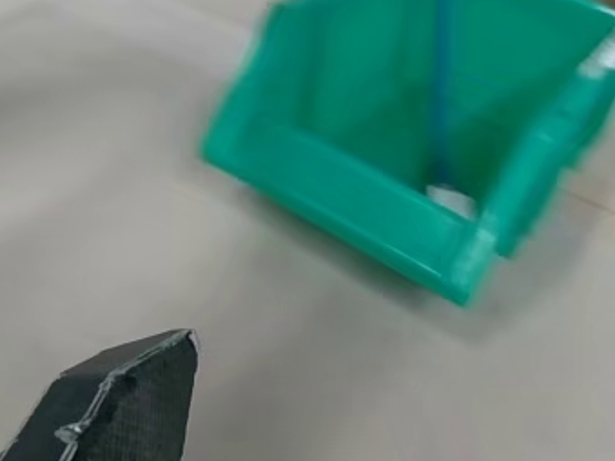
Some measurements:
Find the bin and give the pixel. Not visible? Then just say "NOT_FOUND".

(345, 180)

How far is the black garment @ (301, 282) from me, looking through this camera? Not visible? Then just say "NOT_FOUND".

NOT_FOUND

